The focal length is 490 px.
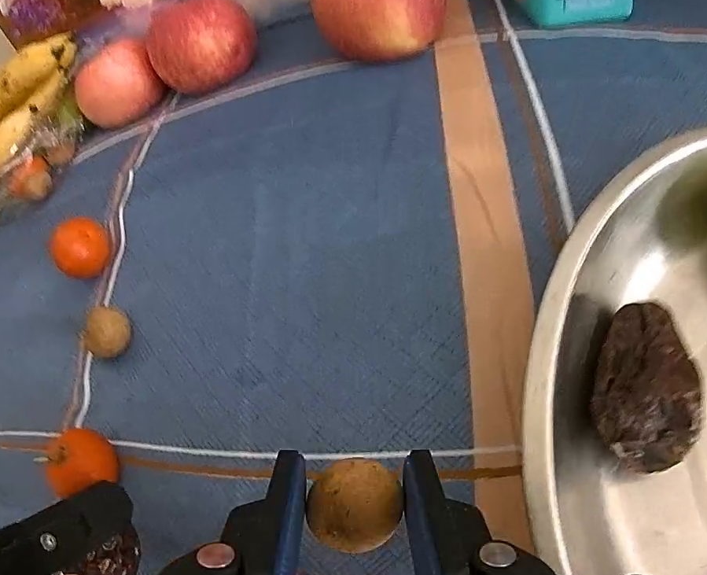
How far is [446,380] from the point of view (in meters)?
0.166

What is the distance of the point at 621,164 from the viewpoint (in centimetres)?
17.6

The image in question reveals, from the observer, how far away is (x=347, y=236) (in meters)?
0.205

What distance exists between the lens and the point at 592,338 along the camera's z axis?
0.465 ft

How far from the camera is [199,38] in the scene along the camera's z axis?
271 mm

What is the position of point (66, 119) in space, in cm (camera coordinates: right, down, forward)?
(-22.7, -14.1, 32.1)

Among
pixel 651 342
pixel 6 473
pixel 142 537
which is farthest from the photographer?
pixel 6 473

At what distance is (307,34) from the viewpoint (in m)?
0.307

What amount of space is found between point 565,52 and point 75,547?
30.6cm

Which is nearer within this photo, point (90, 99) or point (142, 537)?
point (142, 537)

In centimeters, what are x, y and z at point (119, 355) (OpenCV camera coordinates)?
(-11.8, 3.2, 22.3)

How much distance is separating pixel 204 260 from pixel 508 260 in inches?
5.56

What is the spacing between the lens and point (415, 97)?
0.232 meters

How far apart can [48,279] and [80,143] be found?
0.135 metres

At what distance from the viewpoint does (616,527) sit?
0.398 feet

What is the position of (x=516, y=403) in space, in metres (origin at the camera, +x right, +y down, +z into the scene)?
(0.055, 0.039, 0.154)

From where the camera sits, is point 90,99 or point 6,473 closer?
point 6,473

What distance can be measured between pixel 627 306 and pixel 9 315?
0.360 m

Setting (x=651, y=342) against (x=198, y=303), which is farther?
(x=198, y=303)

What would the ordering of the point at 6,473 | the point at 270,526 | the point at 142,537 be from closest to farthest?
the point at 270,526
the point at 142,537
the point at 6,473

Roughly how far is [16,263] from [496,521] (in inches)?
14.19

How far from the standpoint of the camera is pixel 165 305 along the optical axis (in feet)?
0.742

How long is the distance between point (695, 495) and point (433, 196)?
0.153 m
